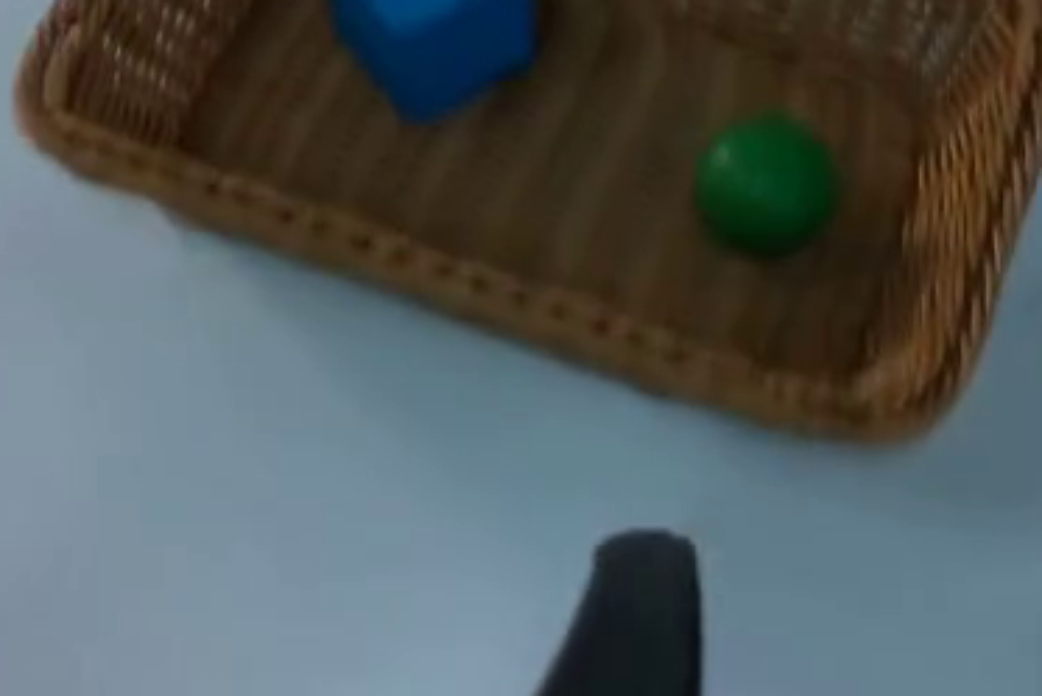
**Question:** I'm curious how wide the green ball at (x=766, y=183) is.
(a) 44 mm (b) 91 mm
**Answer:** a

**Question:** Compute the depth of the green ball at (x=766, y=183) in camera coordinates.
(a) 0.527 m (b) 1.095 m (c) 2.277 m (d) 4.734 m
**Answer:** a

